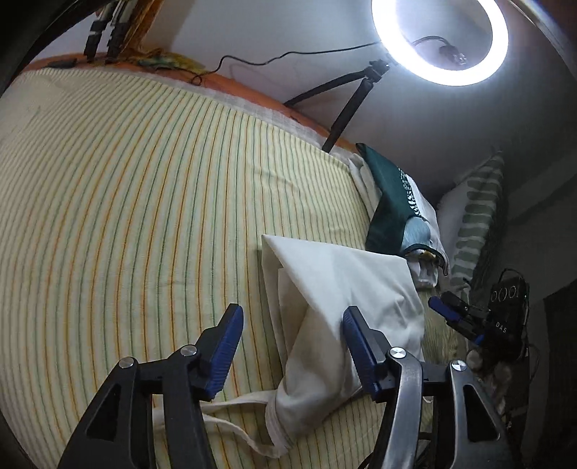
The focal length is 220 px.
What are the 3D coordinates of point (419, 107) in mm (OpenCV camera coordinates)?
(303, -331, 373)

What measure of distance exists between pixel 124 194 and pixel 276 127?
0.224 m

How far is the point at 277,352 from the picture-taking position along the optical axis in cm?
15.0

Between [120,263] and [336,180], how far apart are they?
28.9cm

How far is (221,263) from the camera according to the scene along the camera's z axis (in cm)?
15.4

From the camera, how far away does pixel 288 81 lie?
1.052 ft

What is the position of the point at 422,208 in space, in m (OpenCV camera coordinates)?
(0.254, -0.077, 0.367)

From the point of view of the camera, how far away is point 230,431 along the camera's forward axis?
0.102 metres

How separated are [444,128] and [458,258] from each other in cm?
41.5

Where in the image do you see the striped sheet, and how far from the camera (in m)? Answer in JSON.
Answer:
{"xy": [126, 198], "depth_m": 0.126}

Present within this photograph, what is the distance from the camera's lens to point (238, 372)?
0.127 metres

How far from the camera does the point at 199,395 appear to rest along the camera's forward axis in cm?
6.0

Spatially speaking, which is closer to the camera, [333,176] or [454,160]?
[333,176]

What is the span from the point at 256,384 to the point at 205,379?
79mm

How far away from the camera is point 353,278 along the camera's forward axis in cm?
15.5

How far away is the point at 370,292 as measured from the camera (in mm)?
155

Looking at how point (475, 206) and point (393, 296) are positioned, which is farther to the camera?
point (475, 206)
